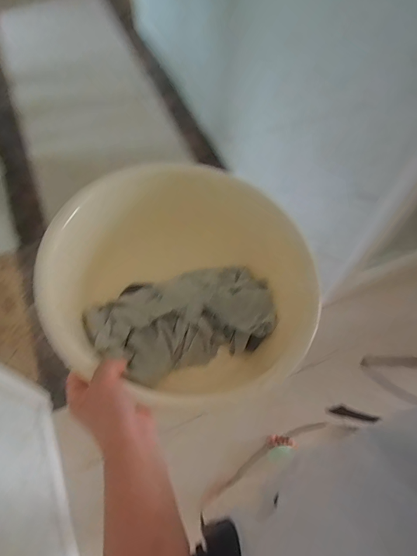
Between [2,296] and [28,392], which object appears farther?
[2,296]

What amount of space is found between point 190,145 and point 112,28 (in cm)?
74.3

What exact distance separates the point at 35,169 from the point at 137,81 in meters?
0.948

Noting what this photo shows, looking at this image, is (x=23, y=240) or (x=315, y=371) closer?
(x=315, y=371)

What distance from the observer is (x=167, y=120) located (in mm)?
1976

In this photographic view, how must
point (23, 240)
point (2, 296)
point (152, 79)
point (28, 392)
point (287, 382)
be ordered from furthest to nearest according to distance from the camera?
point (152, 79), point (23, 240), point (2, 296), point (287, 382), point (28, 392)

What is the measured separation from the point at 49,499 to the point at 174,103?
1.829 m

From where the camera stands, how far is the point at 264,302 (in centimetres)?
53.2

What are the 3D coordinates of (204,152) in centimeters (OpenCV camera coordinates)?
(-2.5, -71.2, 201.2)

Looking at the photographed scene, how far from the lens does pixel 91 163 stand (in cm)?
237.2

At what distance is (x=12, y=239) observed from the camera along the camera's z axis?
152.5 centimetres

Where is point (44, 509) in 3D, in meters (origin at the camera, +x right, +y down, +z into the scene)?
(-0.354, 0.501, 0.769)

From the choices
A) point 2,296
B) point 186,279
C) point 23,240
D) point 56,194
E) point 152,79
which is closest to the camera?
point 186,279

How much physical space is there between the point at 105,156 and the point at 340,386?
197.2 cm

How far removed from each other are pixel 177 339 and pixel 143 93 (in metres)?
1.815

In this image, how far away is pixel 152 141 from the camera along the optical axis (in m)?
2.144

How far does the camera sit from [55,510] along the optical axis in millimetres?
781

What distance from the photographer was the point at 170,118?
6.457 ft

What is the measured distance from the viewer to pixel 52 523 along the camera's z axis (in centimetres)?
76.4

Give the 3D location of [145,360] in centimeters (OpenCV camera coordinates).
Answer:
(-8.6, 11.2, 48.7)

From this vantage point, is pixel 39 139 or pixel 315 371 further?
pixel 39 139

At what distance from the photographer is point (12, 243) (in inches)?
60.12

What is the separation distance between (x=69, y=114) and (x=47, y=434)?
75.56 inches
